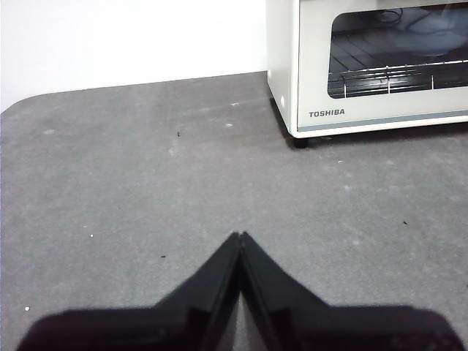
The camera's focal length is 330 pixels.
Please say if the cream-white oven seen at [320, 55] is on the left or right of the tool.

Right, that's it.

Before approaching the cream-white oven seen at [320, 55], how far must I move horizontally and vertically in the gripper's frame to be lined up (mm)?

You'd move 84 mm to the right and 68 mm up.

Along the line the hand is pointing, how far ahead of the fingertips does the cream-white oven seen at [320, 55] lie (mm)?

252 mm in the pointing direction.

